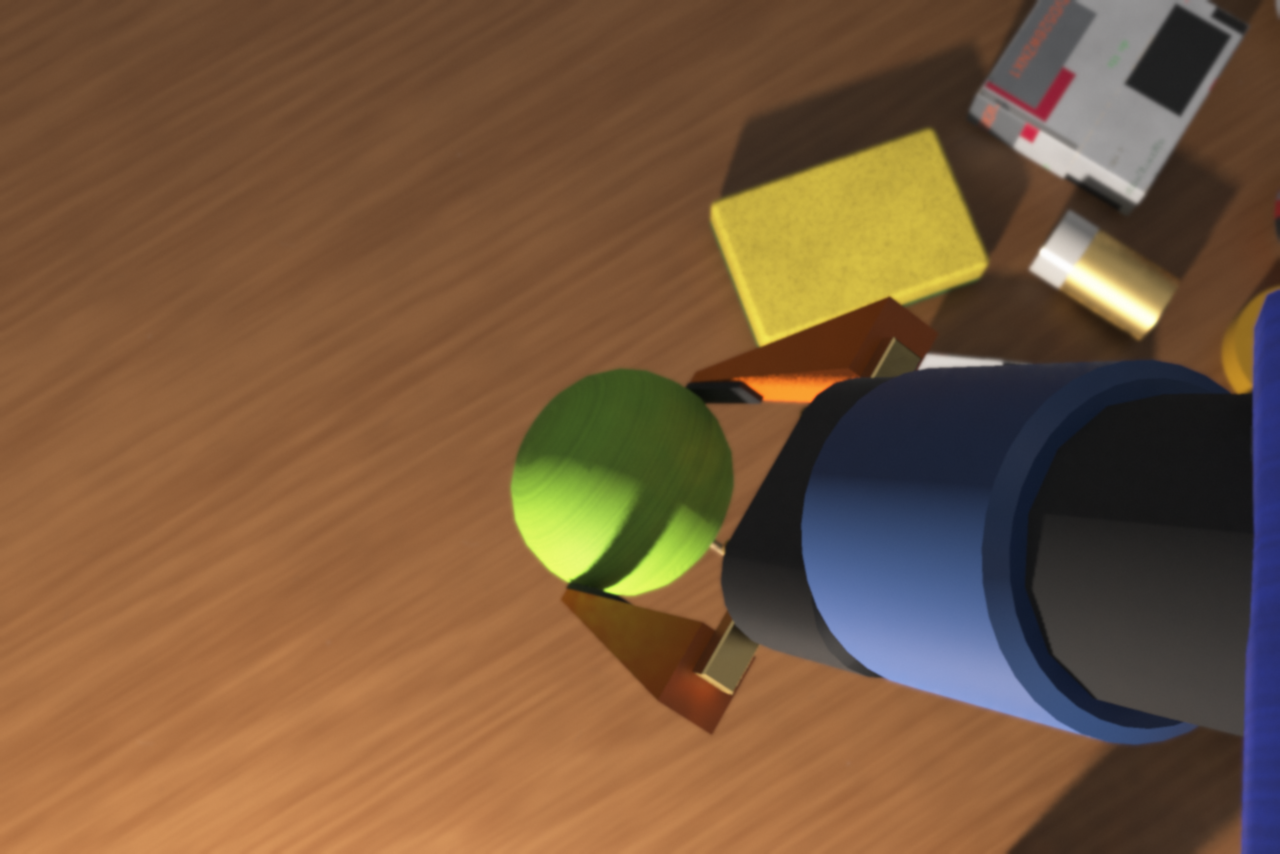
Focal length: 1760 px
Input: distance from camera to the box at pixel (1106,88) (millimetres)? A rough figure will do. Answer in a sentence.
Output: That's 827 millimetres.
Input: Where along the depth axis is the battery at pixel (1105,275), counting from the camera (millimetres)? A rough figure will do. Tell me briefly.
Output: 807 millimetres, roughly.
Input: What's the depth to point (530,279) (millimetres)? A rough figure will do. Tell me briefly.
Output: Roughly 843 millimetres from the viewpoint.
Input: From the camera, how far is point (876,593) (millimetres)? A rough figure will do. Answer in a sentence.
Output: I'd estimate 303 millimetres.
